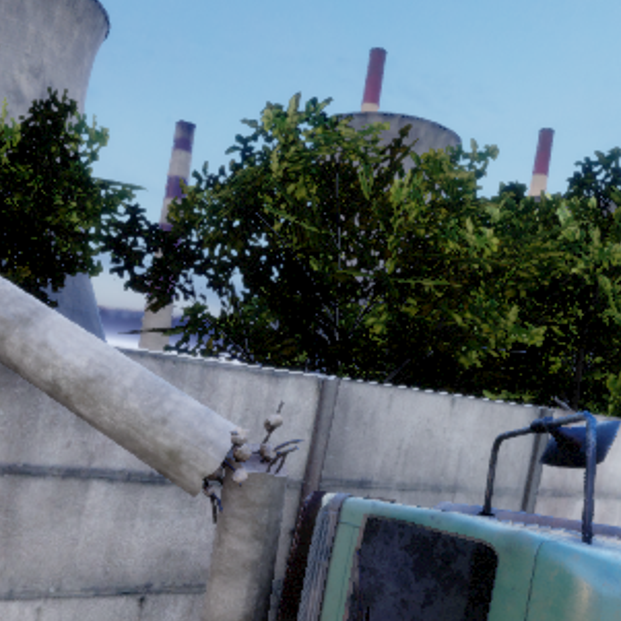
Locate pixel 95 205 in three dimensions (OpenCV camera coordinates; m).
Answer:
(-3.38, -1.59, 10.23)

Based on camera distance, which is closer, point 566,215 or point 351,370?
point 351,370

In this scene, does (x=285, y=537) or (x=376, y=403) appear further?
(x=376, y=403)

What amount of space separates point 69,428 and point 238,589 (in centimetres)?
168

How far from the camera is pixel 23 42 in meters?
74.8

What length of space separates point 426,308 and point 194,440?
509 cm

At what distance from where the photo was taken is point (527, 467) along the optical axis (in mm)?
7165

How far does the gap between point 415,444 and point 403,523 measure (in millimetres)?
3601

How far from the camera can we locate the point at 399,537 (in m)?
2.94

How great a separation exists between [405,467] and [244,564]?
2822 mm

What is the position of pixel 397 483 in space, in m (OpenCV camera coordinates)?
(0.80, 1.67, 6.20)

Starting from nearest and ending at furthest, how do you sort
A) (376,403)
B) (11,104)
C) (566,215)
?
(376,403) < (566,215) < (11,104)

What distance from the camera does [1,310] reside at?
3768mm

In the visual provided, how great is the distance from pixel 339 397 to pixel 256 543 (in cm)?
219

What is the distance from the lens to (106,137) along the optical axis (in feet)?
35.2

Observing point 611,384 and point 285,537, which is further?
point 611,384

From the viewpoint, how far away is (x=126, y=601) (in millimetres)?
4743

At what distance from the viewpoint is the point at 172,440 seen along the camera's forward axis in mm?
3748

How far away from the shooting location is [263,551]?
3759 millimetres

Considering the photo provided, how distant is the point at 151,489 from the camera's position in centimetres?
480

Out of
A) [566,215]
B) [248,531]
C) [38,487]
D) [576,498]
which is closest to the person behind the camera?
[248,531]

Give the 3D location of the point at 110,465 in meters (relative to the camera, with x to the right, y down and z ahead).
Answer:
(-1.47, 1.15, 4.62)

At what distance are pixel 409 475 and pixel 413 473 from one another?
5 centimetres
